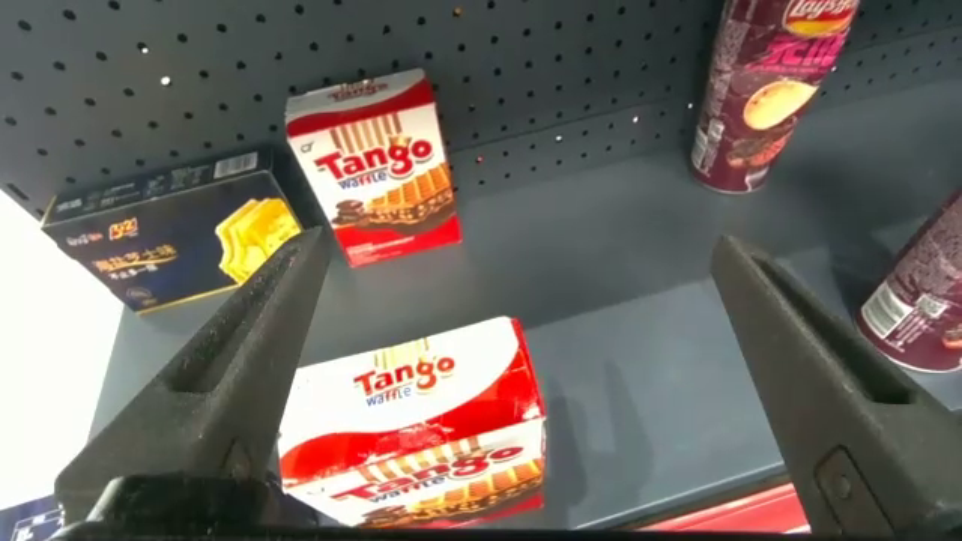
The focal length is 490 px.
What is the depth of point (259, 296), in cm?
9.6
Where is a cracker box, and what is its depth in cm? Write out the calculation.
Pixel: (412, 441)
Edges: (282, 473), (543, 406)
Apparent span = √((543 - 282)² + (473 - 406)²) = 269 px
Actual span ≈ 9.6 cm
Distance = focal length · actual span / apparent span = 490 · 9.6 / 269 = 17.5 cm
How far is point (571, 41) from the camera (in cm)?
37.5
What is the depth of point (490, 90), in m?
0.389
